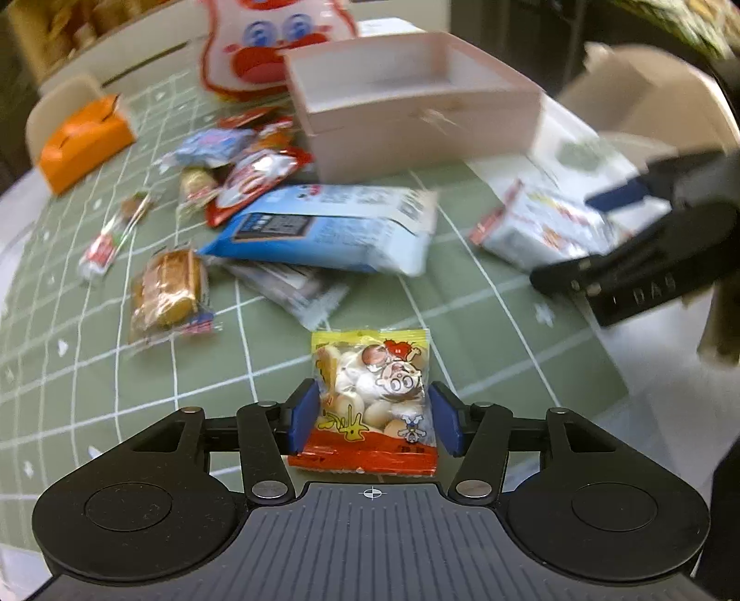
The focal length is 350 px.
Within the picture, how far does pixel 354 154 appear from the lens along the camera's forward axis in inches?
9.40

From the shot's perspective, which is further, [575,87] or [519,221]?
[575,87]

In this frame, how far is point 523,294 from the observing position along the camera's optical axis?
196 mm

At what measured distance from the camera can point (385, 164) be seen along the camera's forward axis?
0.253m

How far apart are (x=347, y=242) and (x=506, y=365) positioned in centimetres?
11.0

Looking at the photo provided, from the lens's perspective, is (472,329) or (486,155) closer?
(472,329)

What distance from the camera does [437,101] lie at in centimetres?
21.6

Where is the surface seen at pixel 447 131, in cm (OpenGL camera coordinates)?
(5.9, 13.4, -23.9)

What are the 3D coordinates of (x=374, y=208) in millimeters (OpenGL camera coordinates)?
(2, 60, -209)

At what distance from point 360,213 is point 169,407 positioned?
16.6 cm

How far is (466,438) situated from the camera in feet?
0.306

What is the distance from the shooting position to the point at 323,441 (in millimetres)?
140

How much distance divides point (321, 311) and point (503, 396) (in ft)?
0.369

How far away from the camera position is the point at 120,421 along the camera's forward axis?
169 millimetres

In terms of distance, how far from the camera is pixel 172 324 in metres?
0.197

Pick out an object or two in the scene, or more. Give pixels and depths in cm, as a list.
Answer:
- yellow snack packet [372, 397]: 14.5 cm

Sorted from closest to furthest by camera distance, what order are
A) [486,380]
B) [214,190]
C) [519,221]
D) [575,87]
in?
[486,380] → [519,221] → [214,190] → [575,87]

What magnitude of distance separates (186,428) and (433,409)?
3.37 inches
